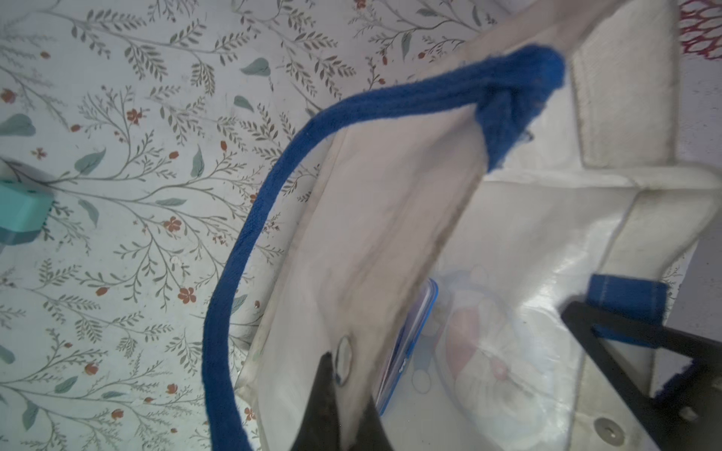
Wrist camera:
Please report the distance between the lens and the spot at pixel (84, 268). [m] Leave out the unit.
0.261
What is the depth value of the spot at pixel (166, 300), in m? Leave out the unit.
0.283
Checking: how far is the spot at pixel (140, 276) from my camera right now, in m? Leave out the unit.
0.274
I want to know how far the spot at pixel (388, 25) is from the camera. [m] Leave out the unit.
0.307
